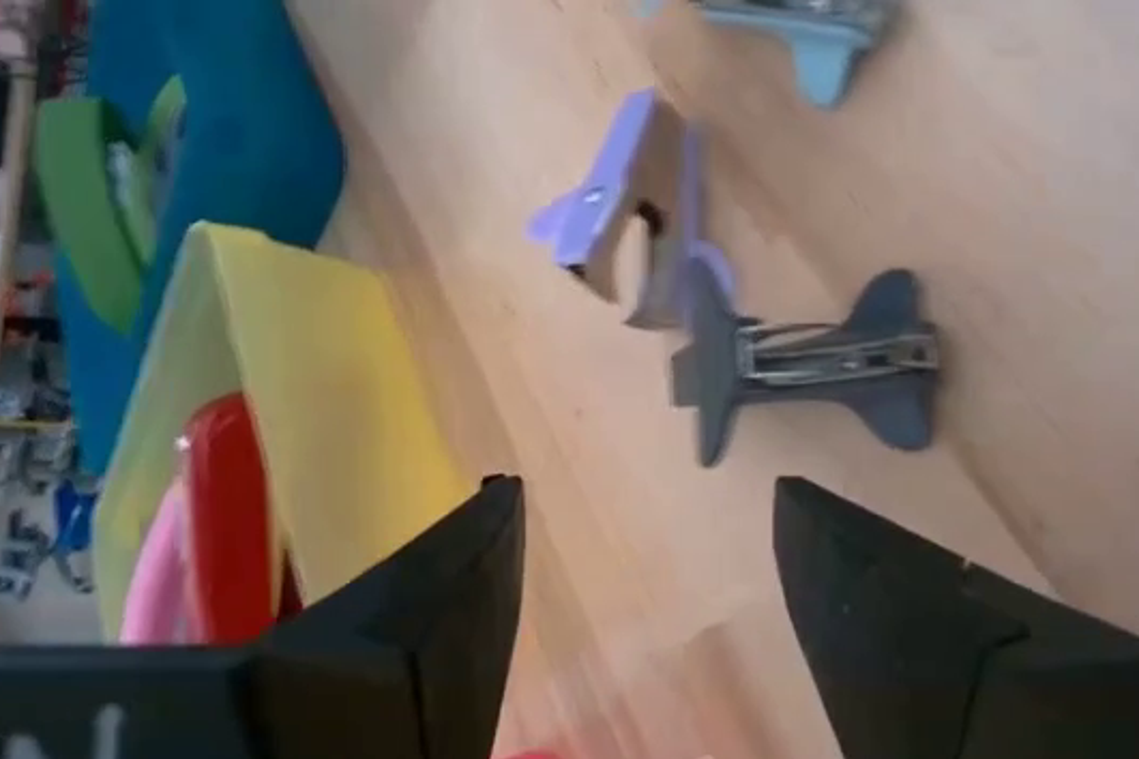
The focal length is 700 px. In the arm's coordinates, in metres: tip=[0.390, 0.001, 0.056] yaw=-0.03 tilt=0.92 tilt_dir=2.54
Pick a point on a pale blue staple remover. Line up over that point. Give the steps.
Pale blue staple remover: at (811, 33)
Where the gripper would land: (845, 498)
Gap right in the image: about 0.004 m
Gap up in the image: about 0.098 m
Image right, in the arm's axes = (cos(yaw), sin(yaw)) = (cos(-0.03), sin(-0.03)) = (1.000, -0.030)
Image up, in the arm's axes = (-sin(yaw), cos(yaw)) = (0.030, 1.000)
Move = gap right * image right + gap up * image up = 0.004 * (1.000, -0.030) + 0.098 * (0.030, 1.000) = (0.007, 0.098) m
Goal = tip + move = (0.390, 0.001) + (0.007, 0.098) = (0.397, 0.099) m
Distance to move = sqrt(0.007^2 + 0.098^2) = 0.098 m
Lined up before moving (within 0.02 m)? 0.098 >= 0.02, so no
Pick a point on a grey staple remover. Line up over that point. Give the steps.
Grey staple remover: at (801, 369)
Where the gripper would land: (845, 498)
Gap right in the image: about 0.001 m
Gap up in the image: about 0.026 m
Image right, in the arm's axes = (cos(yaw), sin(yaw)) = (cos(-0.03), sin(-0.03)) = (1.000, -0.030)
Image up, in the arm's axes = (-sin(yaw), cos(yaw)) = (0.030, 1.000)
Move = gap right * image right + gap up * image up = 0.001 * (1.000, -0.030) + 0.026 * (0.030, 1.000) = (0.002, 0.026) m
Goal = tip + move = (0.390, 0.001) + (0.002, 0.026) = (0.392, 0.027) m
Distance to move = sqrt(0.002^2 + 0.026^2) = 0.026 m
Lined up before moving (within 0.02 m)? 0.026 >= 0.02, so no
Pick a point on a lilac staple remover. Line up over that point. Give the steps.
Lilac staple remover: at (618, 198)
Where the gripper would land: (845, 498)
Gap right in the image: about -0.029 m
Gap up in the image: about 0.065 m
Image right, in the arm's axes = (cos(yaw), sin(yaw)) = (cos(-0.03), sin(-0.03)) = (1.000, -0.030)
Image up, in the arm's axes = (-sin(yaw), cos(yaw)) = (0.030, 1.000)
Move = gap right * image right + gap up * image up = -0.029 * (1.000, -0.030) + 0.065 * (0.030, 1.000) = (-0.027, 0.066) m
Goal = tip + move = (0.390, 0.001) + (-0.027, 0.066) = (0.363, 0.067) m
Distance to move = sqrt((-0.027)^2 + 0.066^2) = 0.071 m
Lined up before moving (within 0.02 m)? 0.071 >= 0.02, so no
